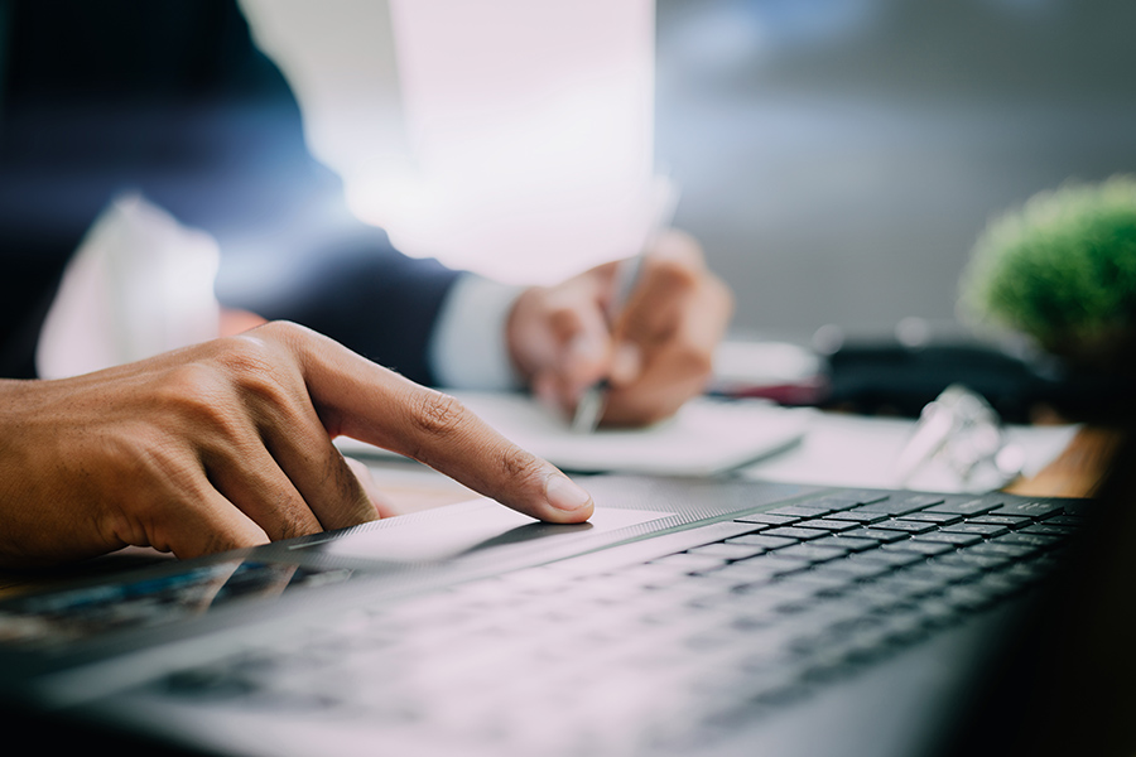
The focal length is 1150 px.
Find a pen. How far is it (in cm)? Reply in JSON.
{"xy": [620, 299], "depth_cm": 56.3}
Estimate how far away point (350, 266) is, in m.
0.651
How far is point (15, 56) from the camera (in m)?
0.687
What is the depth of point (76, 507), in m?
0.313
